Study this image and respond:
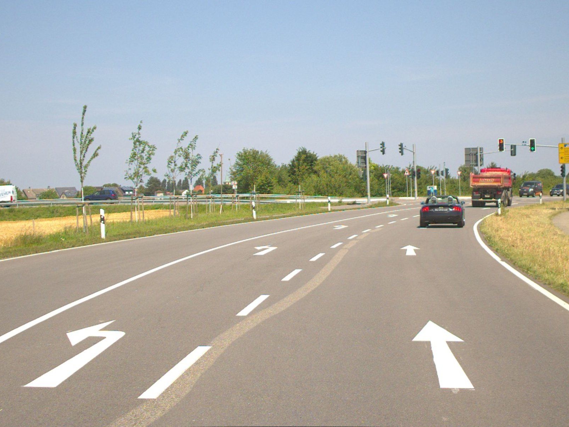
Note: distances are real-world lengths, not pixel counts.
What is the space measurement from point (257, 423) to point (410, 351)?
368 cm

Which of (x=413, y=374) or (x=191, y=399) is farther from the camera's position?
(x=413, y=374)

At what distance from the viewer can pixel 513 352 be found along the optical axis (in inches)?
443

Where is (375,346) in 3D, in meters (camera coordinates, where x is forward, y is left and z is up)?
(11.57, -0.86, -1.25)

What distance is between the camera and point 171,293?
17524 mm

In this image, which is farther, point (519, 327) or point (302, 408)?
point (519, 327)

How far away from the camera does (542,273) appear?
21.7m

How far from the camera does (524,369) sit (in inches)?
406

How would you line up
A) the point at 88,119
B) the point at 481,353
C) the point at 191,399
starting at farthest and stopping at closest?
the point at 88,119, the point at 481,353, the point at 191,399

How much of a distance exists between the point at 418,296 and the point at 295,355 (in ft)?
21.3

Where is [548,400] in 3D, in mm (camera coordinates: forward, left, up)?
(8732, -1888, -1330)

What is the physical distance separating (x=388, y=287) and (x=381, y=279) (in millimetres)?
1381

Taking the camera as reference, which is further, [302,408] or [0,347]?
[0,347]

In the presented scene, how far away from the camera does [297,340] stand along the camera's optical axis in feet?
39.4

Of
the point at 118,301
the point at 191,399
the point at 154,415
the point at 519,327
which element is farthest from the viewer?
the point at 118,301

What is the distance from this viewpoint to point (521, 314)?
48.3 feet

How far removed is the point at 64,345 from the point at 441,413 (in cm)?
470

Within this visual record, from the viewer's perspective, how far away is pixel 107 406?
8.39 meters

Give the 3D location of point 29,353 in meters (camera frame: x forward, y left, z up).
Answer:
(11.15, 2.33, -1.27)

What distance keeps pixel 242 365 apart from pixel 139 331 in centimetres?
286

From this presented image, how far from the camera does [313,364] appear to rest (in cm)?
1036

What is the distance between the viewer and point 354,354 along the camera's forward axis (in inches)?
432

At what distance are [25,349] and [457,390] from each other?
14.7 ft
